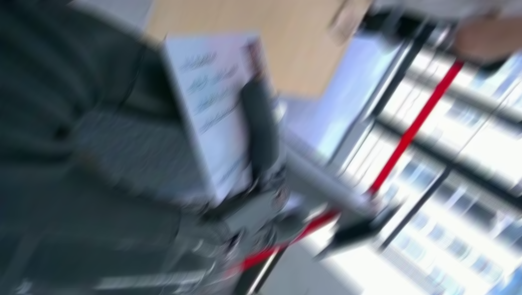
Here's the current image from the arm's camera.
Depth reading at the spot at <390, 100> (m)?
It's about 3.21 m away.
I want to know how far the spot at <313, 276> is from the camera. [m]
I'd say 2.96 m.
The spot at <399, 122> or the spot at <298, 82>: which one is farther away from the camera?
The more distant is the spot at <399, 122>.
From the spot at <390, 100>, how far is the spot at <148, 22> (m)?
Roughly 3.41 m in a straight line.
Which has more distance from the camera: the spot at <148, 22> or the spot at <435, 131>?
The spot at <435, 131> is further away.
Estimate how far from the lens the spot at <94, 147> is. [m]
1.12 m from the camera.
